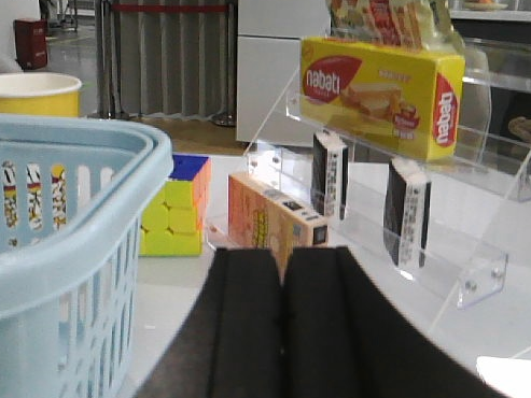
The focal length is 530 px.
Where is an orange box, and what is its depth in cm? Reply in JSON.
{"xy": [391, 97], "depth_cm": 49.4}
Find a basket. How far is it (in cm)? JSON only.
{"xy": [35, 255], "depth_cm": 21.0}
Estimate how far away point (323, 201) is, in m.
0.509
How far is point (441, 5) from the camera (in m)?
0.504
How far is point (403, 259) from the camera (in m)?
0.430
